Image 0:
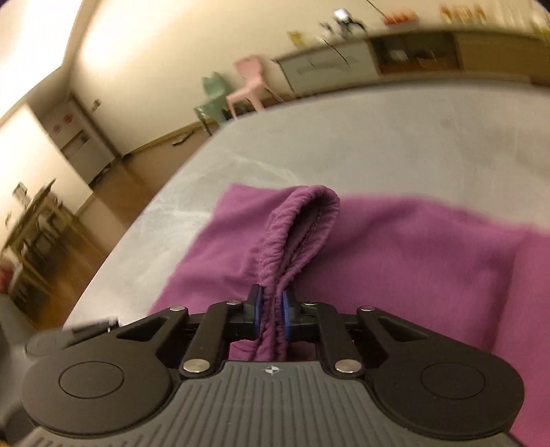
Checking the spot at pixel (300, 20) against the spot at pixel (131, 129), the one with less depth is the spot at pixel (300, 20).
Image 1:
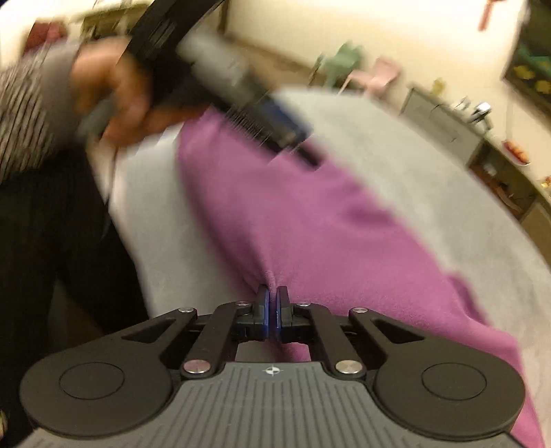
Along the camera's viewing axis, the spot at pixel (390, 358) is 0.06 m out.
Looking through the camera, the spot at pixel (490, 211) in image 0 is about 0.16 m away.
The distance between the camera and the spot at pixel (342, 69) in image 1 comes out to 2.01 m.
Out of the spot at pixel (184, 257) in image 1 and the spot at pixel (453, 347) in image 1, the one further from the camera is the spot at pixel (184, 257) in image 1.
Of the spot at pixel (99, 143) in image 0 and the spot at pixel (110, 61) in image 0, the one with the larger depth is the spot at pixel (99, 143) in image 0.
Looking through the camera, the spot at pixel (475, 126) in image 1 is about 1.16 m away.
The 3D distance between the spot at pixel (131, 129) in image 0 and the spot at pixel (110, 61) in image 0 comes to 1.26 m.
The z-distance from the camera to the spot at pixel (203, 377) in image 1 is 0.05 m.
